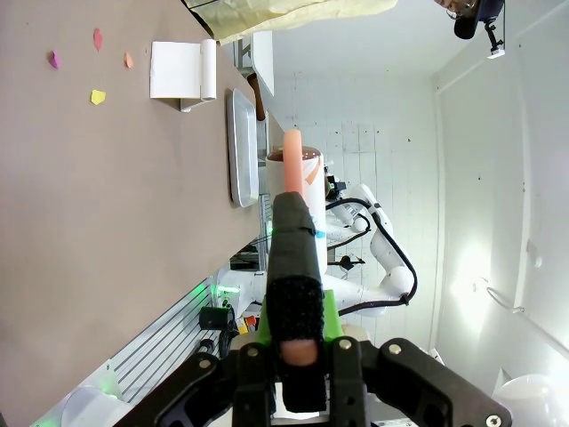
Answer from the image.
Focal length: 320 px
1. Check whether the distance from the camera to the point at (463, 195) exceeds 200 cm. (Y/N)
Y
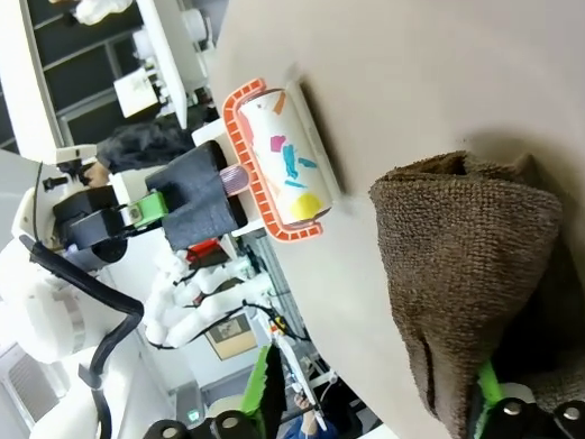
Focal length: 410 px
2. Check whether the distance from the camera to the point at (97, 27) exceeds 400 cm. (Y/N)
Y
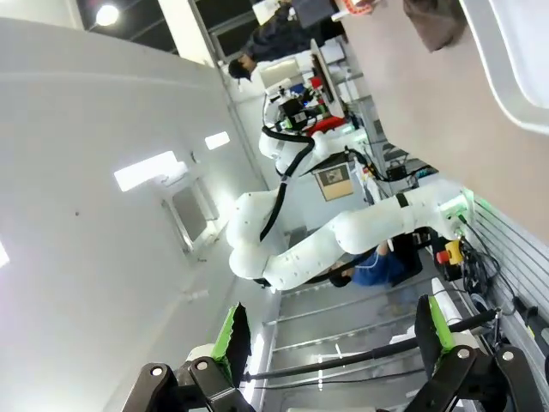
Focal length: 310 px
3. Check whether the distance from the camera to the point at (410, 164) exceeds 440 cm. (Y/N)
N
